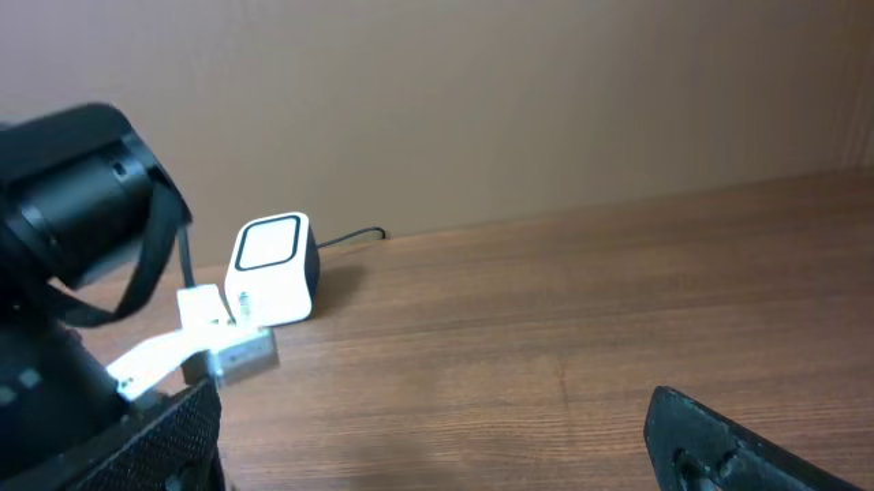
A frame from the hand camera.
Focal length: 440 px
Along the line the hand is pointing, how far ahead of the fingertips does the white cube-shaped scanner at x=271, y=280 lie?
~33.7 cm
Which way is the white cube-shaped scanner at x=271, y=280, left or right of the gripper jaws?
left
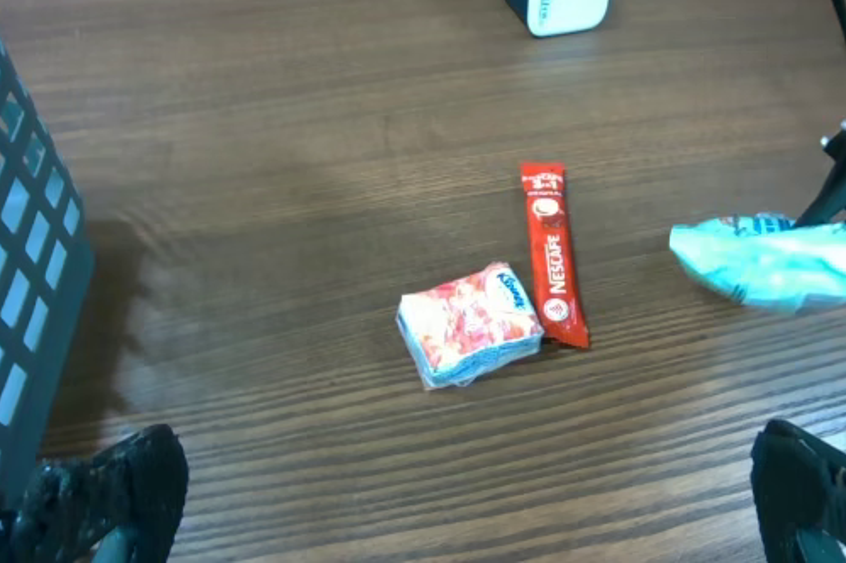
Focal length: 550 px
Along the line the hand is pointing, how far ahead of the fingertips does the red-and-white packet at x=543, y=175 lie?
~32.0 cm
Which way is the red-and-white packet at x=543, y=175, left or right of the gripper jaws?
right
